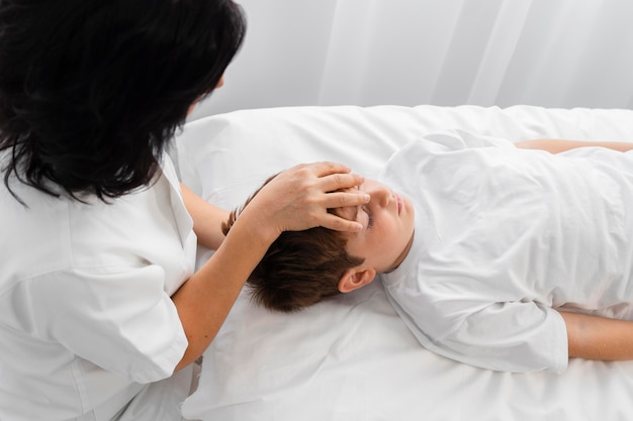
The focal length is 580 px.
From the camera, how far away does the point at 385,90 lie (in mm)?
2180

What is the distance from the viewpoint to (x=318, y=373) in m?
1.08

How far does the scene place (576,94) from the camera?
7.41 feet

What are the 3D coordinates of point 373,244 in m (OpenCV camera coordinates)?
(0.11, 0.07, 1.15)

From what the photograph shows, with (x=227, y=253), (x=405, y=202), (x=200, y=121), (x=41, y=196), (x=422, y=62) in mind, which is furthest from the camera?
(x=422, y=62)

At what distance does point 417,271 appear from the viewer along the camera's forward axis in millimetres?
1164

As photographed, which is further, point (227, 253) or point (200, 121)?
point (200, 121)

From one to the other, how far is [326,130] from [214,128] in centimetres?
29

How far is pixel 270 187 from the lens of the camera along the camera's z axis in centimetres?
103

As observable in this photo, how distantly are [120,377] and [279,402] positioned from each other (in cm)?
28

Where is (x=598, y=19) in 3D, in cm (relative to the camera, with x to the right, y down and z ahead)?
(100, -68, 206)

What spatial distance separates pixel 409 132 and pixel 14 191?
100cm

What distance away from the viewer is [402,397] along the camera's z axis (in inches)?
41.2

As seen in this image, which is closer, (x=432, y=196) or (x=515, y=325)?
(x=515, y=325)

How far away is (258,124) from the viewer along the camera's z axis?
1.49 meters

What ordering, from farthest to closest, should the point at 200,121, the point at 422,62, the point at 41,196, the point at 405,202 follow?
the point at 422,62
the point at 200,121
the point at 405,202
the point at 41,196

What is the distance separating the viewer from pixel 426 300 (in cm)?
110

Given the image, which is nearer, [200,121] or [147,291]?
[147,291]

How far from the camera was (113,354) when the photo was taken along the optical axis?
0.86 m

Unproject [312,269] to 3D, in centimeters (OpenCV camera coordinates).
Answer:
(-1, 11, 112)

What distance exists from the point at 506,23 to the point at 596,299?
44.4 inches

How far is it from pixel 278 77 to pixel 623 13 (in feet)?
4.04

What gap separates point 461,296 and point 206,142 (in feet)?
2.51
